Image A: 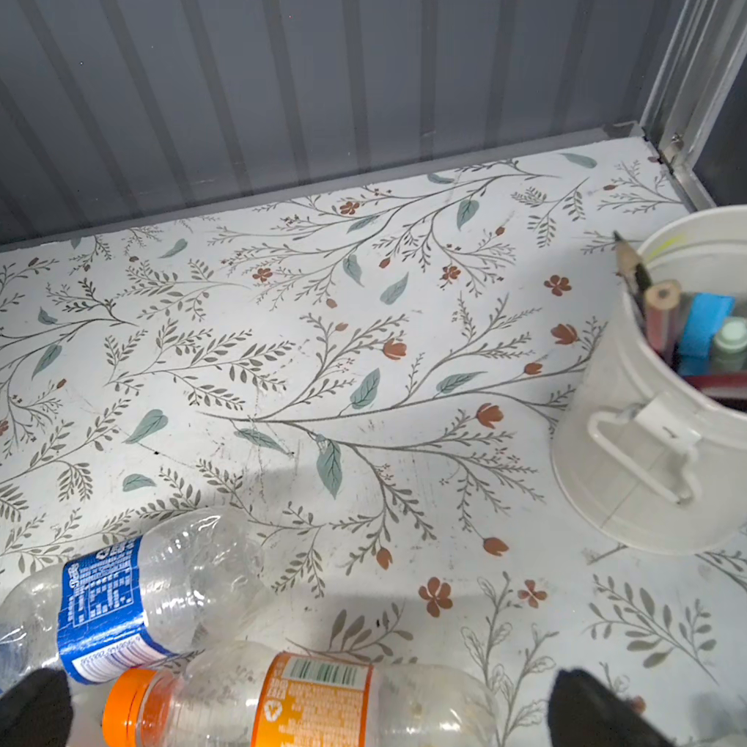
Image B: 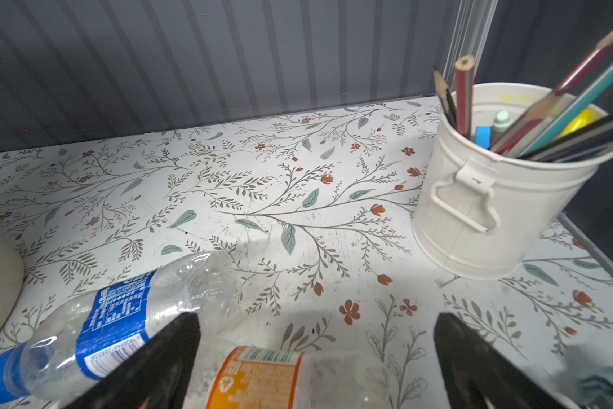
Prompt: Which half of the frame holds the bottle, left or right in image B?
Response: left

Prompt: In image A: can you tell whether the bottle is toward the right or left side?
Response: left

